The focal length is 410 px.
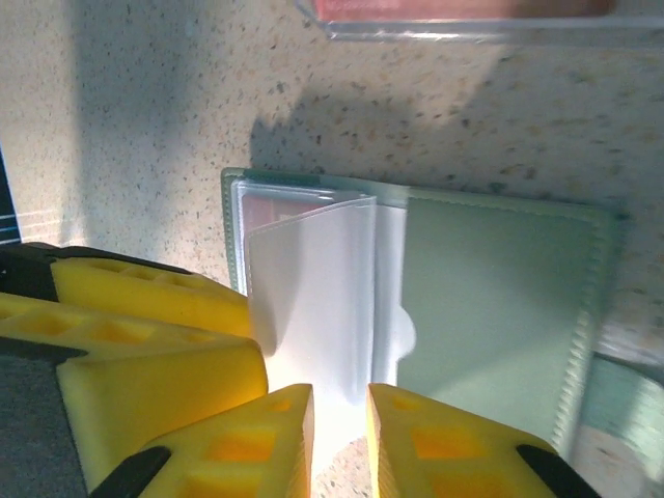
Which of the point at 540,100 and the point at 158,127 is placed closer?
the point at 540,100

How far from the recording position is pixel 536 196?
0.366 feet

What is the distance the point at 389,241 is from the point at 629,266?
6.8 centimetres

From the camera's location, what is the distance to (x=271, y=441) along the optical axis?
0.221 feet

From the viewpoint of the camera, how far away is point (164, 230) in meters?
0.26

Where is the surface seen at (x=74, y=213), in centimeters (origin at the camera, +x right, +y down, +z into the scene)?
(-24.3, -3.7, 37.7)

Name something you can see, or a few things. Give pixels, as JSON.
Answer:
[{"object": "clear sleeve", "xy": [312, 301]}]

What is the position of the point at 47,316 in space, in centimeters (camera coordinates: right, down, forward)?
(-5.5, 1.2, 7.8)

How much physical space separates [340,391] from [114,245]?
259 millimetres

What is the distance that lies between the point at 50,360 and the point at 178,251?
0.20 metres

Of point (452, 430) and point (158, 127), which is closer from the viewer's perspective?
point (452, 430)

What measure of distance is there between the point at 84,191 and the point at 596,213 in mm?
373

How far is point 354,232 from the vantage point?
13.7cm

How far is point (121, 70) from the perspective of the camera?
25.2cm

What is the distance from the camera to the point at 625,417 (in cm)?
10.8

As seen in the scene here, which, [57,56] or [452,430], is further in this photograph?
[57,56]

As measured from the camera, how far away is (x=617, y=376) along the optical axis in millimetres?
107

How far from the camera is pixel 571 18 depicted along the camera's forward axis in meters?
0.10
